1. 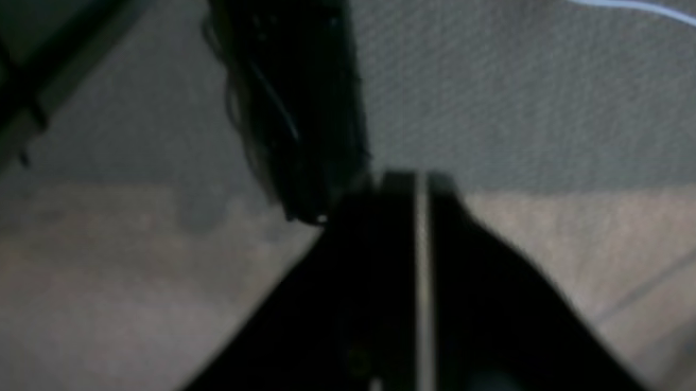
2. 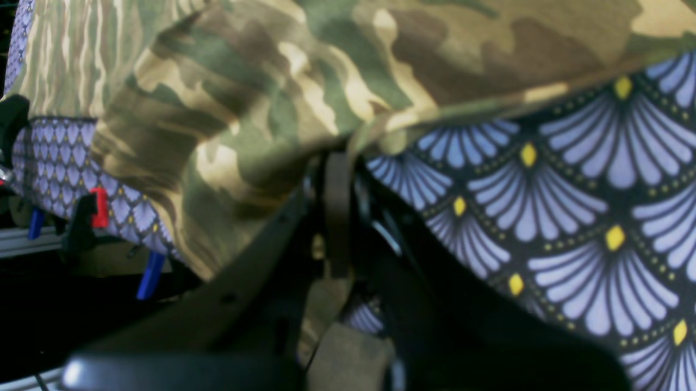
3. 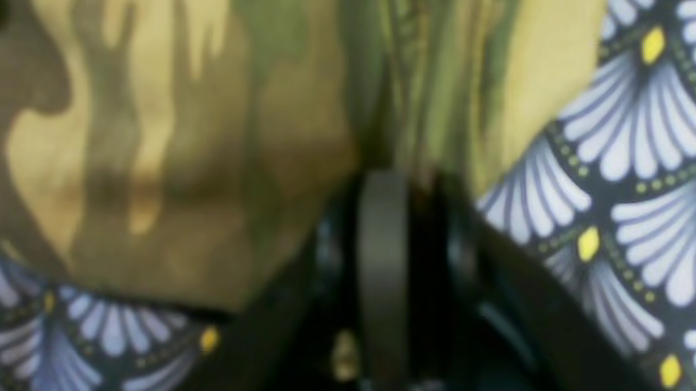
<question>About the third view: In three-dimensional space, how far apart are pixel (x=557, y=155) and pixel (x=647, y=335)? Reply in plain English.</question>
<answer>As the crow flies, pixel (x=557, y=155) to pixel (x=647, y=335) is 4.1cm.</answer>
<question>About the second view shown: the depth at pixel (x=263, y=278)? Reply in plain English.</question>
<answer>The image puts pixel (x=263, y=278) at a depth of 6.2cm.</answer>
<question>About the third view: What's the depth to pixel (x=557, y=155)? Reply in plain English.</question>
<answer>In camera coordinates, pixel (x=557, y=155) has a depth of 11.3cm.</answer>
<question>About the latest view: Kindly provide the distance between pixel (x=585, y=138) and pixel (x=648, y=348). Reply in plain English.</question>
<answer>The real-world distance between pixel (x=585, y=138) and pixel (x=648, y=348) is approximately 4.4cm.</answer>
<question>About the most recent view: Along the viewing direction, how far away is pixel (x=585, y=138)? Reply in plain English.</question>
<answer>In camera coordinates, pixel (x=585, y=138) has a depth of 11.3cm.</answer>
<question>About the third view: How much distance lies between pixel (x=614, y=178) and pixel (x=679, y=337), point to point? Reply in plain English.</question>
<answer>distance from pixel (x=614, y=178) to pixel (x=679, y=337) is roughly 3.5cm</answer>
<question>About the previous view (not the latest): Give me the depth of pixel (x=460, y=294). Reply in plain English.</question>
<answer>The distance from the camera to pixel (x=460, y=294) is 5.9cm.</answer>
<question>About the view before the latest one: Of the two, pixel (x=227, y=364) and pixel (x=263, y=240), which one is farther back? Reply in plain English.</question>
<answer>Looking at pixel (x=227, y=364) and pixel (x=263, y=240), the one further back is pixel (x=263, y=240).</answer>
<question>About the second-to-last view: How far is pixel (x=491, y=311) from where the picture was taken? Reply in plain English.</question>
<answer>The image puts pixel (x=491, y=311) at a depth of 5.5cm.</answer>
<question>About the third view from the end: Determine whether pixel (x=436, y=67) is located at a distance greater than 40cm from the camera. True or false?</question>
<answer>true</answer>
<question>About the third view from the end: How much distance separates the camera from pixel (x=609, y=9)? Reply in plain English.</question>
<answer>The camera is separated from pixel (x=609, y=9) by 48.4cm.</answer>
